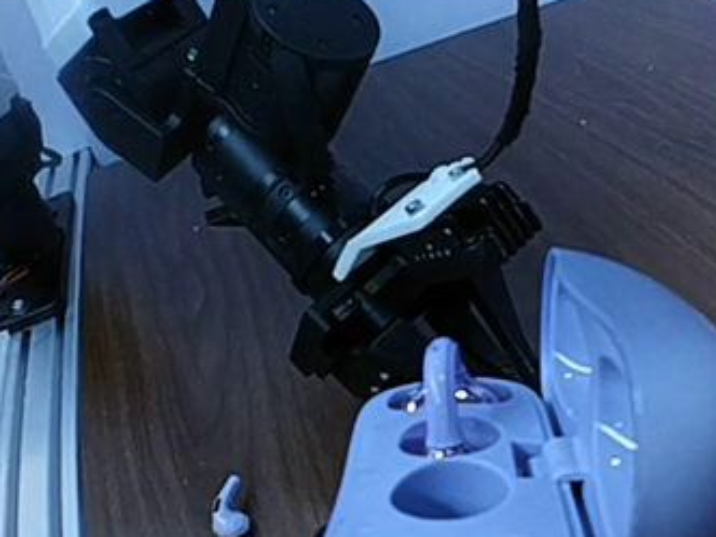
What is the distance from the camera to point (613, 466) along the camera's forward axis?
7.1 centimetres

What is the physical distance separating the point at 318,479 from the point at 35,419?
0.201 metres

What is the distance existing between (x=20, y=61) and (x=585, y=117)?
0.574 meters

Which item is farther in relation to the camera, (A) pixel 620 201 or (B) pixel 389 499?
(A) pixel 620 201

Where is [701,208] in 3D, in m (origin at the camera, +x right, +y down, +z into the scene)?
(0.215, -0.034, 0.423)

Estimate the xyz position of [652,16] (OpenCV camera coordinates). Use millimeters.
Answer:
(305, -259, 685)

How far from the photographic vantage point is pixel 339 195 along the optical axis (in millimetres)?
334

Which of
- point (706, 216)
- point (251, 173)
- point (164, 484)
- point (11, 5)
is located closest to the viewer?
point (251, 173)

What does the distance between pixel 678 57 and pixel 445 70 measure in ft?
0.741

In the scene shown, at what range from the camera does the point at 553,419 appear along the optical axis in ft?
0.303

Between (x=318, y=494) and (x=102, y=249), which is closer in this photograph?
(x=318, y=494)

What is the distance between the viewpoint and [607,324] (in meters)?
0.079

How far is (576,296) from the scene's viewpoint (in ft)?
0.292

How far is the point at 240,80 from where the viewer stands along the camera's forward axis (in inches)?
11.98

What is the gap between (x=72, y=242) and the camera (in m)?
0.602

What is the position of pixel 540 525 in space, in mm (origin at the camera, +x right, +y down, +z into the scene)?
(18, 27, 72)

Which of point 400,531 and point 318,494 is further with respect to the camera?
point 318,494

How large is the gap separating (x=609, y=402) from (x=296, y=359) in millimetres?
276

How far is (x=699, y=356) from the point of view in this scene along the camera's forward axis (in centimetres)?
7.2

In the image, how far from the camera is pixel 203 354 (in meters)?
0.443

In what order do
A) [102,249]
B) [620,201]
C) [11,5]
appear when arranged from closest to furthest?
[620,201] < [102,249] < [11,5]

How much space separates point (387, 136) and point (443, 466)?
21.43 inches

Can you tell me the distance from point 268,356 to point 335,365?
10.0cm
